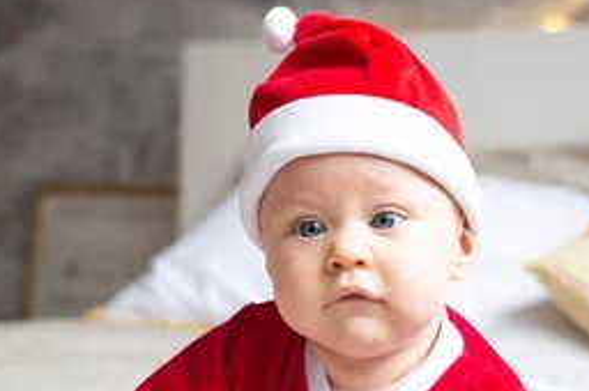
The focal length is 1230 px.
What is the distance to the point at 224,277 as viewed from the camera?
2.18m

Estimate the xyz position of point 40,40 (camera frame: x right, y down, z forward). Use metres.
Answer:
(-0.70, -0.43, 3.41)

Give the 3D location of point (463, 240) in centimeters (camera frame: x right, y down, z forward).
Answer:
(14, 4, 100)

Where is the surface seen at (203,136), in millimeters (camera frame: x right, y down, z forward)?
(-215, -138, 2925)

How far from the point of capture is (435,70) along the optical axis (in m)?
2.71

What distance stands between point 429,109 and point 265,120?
0.42ft

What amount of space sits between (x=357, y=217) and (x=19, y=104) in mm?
2681

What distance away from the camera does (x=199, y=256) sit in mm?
2277

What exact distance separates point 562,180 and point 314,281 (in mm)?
1579

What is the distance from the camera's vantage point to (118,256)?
328 cm

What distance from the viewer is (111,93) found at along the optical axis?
334 centimetres

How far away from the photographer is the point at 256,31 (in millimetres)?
3166

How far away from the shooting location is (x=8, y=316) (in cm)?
345

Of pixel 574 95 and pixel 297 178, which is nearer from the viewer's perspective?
pixel 297 178

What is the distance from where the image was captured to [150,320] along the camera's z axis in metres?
2.21

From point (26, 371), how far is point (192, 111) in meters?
1.32

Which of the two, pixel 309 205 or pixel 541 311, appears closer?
pixel 309 205

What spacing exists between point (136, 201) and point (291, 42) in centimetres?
228

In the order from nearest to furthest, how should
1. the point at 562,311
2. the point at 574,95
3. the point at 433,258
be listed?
1. the point at 433,258
2. the point at 562,311
3. the point at 574,95

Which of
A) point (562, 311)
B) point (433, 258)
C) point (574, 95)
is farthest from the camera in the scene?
point (574, 95)

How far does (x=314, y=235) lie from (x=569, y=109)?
5.81 feet

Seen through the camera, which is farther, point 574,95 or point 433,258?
point 574,95

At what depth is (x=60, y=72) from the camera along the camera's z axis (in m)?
3.39
